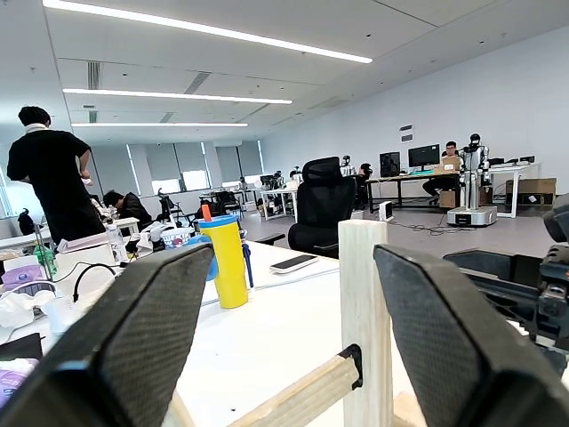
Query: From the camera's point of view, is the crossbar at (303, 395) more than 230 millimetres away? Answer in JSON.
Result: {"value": false}
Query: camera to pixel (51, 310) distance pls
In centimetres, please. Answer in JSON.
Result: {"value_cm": 57.5}
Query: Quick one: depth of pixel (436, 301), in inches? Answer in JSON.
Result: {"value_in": 2.4}
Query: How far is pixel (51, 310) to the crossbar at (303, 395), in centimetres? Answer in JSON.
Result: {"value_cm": 67.0}
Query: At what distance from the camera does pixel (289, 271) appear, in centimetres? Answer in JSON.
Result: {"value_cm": 77.0}
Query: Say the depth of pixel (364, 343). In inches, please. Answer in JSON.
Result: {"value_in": 7.2}
